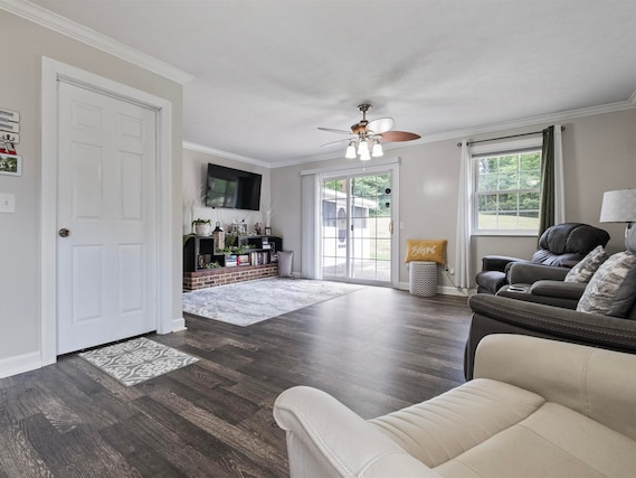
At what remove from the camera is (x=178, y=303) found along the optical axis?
9.81 ft

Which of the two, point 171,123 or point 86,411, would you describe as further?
point 171,123

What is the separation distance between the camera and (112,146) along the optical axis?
2578 mm

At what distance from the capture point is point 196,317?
11.3ft

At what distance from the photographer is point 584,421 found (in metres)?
0.89

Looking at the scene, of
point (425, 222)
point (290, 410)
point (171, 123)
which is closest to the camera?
point (290, 410)

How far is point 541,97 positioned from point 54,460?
493 centimetres

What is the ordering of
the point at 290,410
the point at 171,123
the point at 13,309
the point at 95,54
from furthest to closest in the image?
the point at 171,123 → the point at 95,54 → the point at 13,309 → the point at 290,410

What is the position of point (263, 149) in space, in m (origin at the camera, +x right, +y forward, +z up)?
(-1.02, 5.76, 1.65)

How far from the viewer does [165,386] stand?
1902 millimetres

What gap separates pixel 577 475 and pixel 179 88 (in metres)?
3.60

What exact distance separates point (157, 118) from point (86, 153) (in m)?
0.71

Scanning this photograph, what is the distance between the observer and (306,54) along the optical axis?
2.68 metres

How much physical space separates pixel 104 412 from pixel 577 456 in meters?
1.98

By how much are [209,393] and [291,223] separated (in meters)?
5.01

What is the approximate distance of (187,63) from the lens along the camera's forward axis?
2.81 m

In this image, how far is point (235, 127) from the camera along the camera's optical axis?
4.53 meters

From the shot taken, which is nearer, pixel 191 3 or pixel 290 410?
pixel 290 410

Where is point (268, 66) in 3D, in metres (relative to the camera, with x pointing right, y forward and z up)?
(-0.46, 2.89, 1.59)

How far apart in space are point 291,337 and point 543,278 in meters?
2.23

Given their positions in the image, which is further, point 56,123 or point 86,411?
point 56,123

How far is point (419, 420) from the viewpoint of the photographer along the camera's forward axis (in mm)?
888

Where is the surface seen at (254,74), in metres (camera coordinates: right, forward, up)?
(-0.62, 3.03, 1.59)
